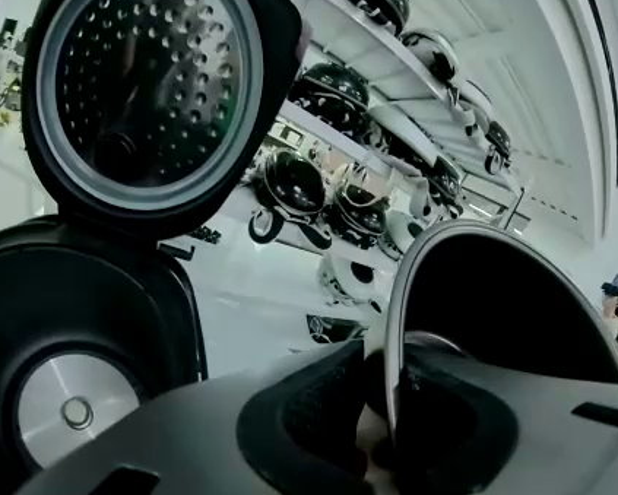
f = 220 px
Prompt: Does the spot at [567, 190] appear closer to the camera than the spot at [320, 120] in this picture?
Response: no

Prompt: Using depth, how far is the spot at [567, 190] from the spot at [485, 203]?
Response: 2.70 m

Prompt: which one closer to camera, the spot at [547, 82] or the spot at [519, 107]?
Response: the spot at [547, 82]

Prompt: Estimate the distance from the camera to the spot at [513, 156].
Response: 2.31 m

